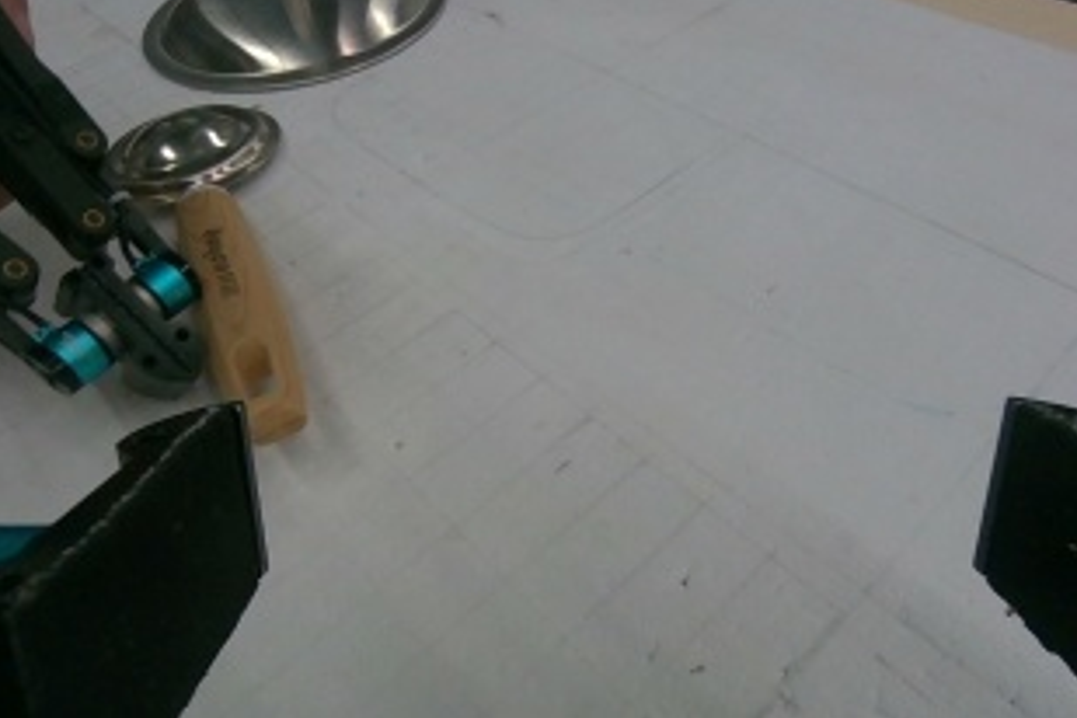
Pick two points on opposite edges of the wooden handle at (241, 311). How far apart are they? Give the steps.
Actual size: about 2.3 cm
Edge pixels: (198, 323), (280, 302)
Apparent size = sqrt((280 - 198)^2 + (323 - 302)^2) = 85 px
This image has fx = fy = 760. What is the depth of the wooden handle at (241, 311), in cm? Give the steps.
Distance from the camera = focal length * actual size / apparent size = 760 * 2.3 / 85 = 20.6 cm
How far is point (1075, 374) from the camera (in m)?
0.201
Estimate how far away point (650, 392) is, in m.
0.207
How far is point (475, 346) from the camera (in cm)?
22.3
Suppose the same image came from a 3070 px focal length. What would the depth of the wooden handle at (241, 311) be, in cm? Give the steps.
Distance from the camera = focal length * actual size / apparent size = 3070 * 2.3 / 85 = 83.1 cm
